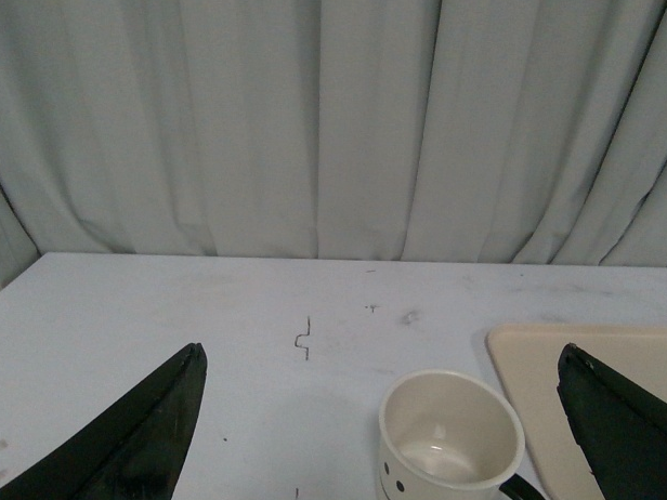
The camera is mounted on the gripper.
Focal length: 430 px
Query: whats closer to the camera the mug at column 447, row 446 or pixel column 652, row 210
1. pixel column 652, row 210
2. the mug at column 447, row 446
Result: 2. the mug at column 447, row 446
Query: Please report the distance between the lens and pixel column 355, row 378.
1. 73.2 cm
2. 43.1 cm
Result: 2. 43.1 cm
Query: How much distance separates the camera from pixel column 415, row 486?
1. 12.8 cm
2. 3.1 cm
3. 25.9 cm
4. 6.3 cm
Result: 3. 25.9 cm
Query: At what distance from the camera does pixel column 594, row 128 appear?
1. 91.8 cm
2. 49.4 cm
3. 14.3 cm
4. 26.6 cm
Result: 2. 49.4 cm
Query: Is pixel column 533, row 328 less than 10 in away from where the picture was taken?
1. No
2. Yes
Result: 1. No
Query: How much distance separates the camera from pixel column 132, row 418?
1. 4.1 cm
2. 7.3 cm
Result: 2. 7.3 cm
